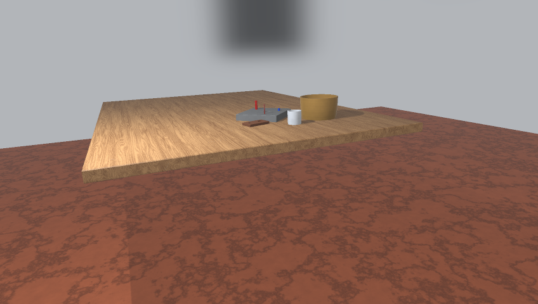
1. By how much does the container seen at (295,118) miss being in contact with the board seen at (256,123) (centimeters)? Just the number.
6.2
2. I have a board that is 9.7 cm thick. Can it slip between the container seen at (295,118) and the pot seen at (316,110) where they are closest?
no
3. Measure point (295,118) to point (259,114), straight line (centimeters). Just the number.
14.8
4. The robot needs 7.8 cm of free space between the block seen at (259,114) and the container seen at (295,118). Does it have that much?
no
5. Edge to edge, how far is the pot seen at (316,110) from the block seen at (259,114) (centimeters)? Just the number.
5.5
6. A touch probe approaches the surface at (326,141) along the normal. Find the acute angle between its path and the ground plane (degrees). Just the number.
0
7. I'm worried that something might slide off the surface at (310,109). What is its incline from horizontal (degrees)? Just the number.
85
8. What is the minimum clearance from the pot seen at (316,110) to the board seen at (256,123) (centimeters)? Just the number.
13.5
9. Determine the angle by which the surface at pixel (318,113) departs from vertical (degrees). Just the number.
6
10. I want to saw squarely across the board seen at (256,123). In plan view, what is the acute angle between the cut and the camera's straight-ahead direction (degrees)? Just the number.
38
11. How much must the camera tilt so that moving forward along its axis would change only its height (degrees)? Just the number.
74
